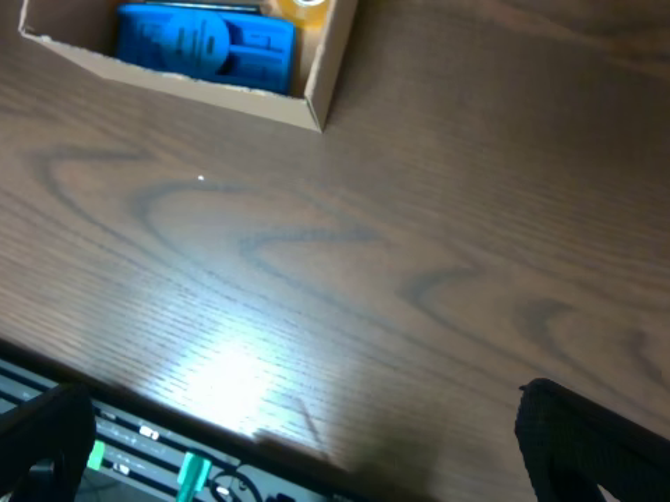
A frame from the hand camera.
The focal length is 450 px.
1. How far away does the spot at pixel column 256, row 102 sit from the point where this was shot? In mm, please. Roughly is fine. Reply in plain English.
About 294 mm from the camera.
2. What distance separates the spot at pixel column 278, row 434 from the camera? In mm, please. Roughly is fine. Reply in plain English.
378 mm.
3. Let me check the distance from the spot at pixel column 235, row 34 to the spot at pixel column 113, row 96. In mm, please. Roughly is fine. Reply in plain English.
The distance is about 118 mm.
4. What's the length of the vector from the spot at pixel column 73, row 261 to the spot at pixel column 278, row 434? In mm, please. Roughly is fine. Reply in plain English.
I'd say 231 mm.
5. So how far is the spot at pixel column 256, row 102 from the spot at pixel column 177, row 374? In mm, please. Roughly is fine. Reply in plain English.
235 mm or so.
